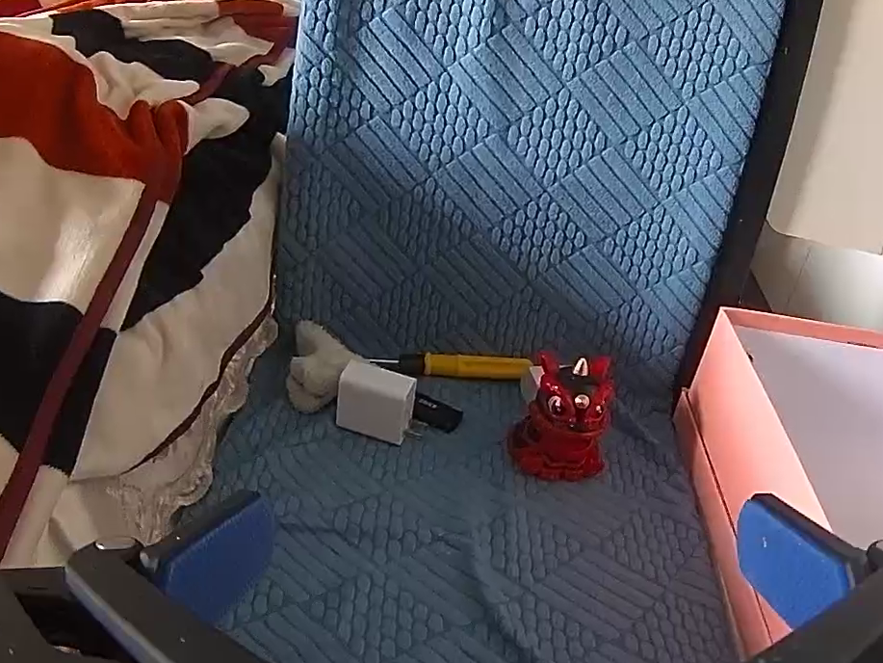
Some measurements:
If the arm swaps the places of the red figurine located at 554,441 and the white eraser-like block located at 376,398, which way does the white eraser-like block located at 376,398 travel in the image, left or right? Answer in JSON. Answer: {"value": "right"}
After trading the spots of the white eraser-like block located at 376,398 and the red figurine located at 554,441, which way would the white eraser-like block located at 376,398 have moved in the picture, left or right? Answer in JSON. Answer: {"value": "right"}
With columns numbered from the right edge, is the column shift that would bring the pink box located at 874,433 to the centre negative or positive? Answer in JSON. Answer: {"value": "positive"}
